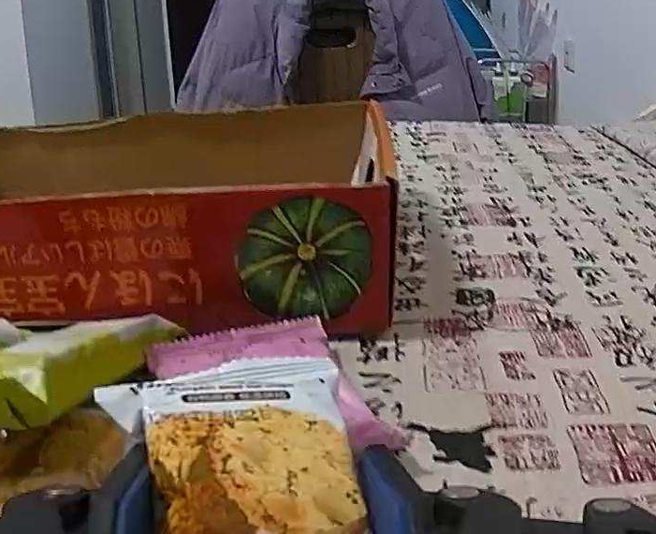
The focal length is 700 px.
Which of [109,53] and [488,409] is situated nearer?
[488,409]

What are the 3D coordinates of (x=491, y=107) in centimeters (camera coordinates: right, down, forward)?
(32.4, -31.2, 131.9)

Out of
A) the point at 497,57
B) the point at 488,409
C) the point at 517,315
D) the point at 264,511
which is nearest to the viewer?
the point at 264,511

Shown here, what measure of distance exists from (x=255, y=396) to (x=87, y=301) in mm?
193

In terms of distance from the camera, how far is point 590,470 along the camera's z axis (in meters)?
0.22

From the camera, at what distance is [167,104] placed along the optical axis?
15.734 ft

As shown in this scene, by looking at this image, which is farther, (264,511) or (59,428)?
(59,428)

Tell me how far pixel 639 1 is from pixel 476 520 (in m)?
1.56

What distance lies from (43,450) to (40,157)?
35.8 cm

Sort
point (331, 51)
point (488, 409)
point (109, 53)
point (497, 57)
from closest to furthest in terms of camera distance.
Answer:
point (488, 409) → point (331, 51) → point (497, 57) → point (109, 53)

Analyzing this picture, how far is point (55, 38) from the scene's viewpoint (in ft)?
9.66

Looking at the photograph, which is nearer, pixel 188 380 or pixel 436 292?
pixel 188 380

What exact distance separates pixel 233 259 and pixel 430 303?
0.350 ft

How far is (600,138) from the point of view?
0.71 meters

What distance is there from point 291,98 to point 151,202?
1.04m

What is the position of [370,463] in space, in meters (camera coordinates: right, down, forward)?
(0.008, 0.036, 0.126)

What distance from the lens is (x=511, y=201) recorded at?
0.50 meters

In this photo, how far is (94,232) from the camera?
0.29 m

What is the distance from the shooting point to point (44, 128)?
503 mm

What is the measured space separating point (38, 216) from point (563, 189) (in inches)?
15.54

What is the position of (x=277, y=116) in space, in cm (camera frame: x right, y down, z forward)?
(-3.5, -10.8, 49.5)

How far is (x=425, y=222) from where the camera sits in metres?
0.46

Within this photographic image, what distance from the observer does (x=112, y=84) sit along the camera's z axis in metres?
3.81
